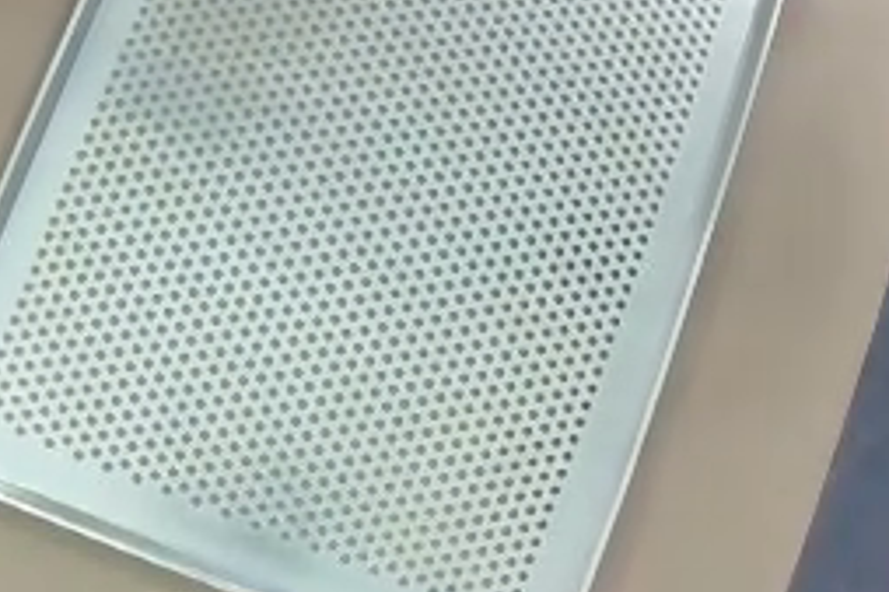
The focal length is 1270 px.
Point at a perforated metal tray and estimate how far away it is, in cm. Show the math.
Position in the image: (369, 166)
Endpoints: (55, 63), (688, 307)
Size in pixels = sqrt((688 - 55)**2 + (307 - 63)**2) = 678 px
Real size ~ 31.1 cm
Distance = focal length * real size / size in pixels = 1270 * 31.1 / 678 = 58.3 cm
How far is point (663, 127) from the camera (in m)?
0.569
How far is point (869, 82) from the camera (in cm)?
57.5
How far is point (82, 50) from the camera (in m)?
0.569
